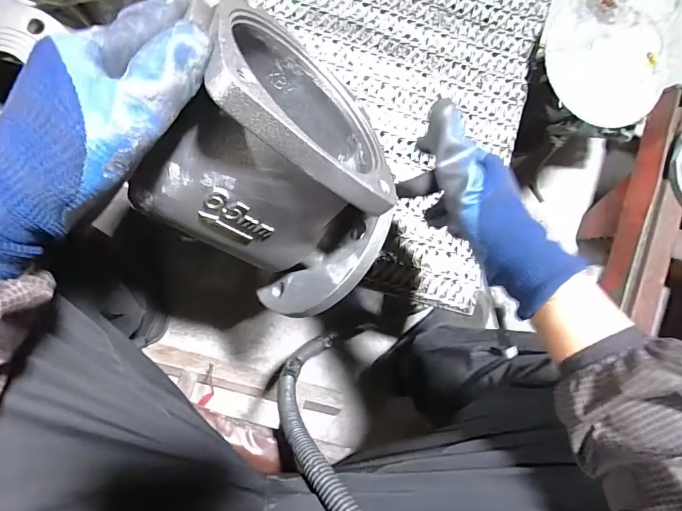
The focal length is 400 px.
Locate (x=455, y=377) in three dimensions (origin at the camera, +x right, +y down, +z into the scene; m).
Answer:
(0.134, 0.142, 0.474)

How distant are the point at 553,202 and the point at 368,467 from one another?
0.626 metres

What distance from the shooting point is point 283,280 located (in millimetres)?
379

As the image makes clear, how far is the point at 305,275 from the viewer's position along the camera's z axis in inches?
14.08

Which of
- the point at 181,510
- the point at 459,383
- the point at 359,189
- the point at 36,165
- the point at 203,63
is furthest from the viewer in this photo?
the point at 459,383

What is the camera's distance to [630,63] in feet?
1.653

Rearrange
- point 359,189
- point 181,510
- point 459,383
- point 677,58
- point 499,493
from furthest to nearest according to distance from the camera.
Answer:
1. point 677,58
2. point 459,383
3. point 499,493
4. point 181,510
5. point 359,189

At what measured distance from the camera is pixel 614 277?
2.157ft

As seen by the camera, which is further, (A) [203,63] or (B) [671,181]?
(B) [671,181]

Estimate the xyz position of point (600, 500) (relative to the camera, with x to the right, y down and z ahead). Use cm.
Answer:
(17.1, 16.2, 27.2)

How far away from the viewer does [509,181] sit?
0.290m

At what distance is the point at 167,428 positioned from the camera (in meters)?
0.315

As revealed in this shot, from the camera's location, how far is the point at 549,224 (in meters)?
0.786

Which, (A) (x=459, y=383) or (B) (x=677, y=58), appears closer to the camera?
(A) (x=459, y=383)

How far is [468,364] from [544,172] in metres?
0.470

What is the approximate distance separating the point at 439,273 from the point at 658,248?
0.425 metres

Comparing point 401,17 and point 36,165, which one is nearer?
point 36,165

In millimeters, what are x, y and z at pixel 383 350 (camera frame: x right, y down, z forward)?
(72, 163, 693)

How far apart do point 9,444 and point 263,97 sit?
257 millimetres

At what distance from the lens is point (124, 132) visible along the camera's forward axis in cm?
18.0

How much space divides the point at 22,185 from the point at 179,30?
0.102 meters

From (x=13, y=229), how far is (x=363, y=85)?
1.353 feet

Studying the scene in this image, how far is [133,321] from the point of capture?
1.587 ft
